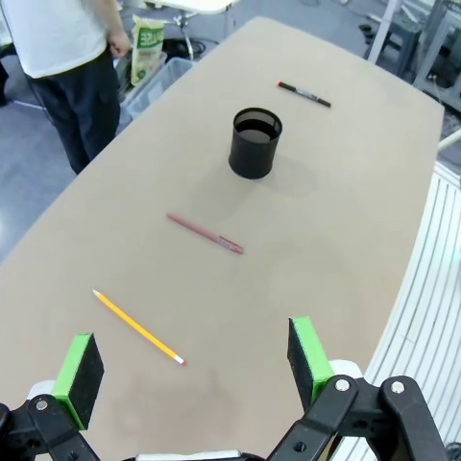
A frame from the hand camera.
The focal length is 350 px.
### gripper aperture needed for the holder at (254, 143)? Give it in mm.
75 mm

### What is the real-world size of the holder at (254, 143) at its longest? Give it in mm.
125 mm

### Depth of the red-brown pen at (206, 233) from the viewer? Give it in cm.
57.2 cm

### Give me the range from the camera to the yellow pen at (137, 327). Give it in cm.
50.4 cm

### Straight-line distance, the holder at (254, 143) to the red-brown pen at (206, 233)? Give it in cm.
16.7 cm

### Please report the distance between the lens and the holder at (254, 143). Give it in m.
0.534 m

